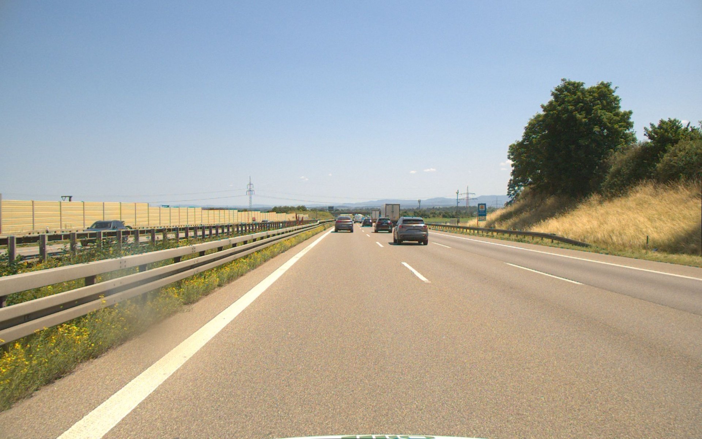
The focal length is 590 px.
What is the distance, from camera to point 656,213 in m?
35.0

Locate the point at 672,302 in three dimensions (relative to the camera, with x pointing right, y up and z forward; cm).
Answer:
(591, -154, 1105)

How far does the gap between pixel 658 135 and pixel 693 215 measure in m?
16.5

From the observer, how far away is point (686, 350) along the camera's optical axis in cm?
697

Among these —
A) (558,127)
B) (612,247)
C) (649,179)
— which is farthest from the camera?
(558,127)

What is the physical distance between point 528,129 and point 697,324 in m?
60.4

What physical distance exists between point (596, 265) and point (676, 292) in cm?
700

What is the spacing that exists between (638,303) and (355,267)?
8.77 m

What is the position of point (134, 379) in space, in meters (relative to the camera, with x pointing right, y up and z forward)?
(-2.05, -1.44, 5.43)

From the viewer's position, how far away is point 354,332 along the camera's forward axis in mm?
7834

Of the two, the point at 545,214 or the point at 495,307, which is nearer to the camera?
the point at 495,307

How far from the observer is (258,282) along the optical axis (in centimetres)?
1368

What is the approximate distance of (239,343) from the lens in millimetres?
7068

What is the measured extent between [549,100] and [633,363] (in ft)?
174

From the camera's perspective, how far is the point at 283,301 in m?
10.8

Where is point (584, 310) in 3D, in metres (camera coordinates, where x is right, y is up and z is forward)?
(3.81, -1.51, 9.87)

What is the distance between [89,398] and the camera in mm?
4821

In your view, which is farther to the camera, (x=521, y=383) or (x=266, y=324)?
(x=266, y=324)

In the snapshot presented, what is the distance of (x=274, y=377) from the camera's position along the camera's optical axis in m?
5.64

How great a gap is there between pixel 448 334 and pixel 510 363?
1.61m

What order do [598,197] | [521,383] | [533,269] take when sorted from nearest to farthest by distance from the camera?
[521,383] → [533,269] → [598,197]

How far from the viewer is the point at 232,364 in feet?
20.0

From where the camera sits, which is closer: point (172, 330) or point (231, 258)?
point (172, 330)
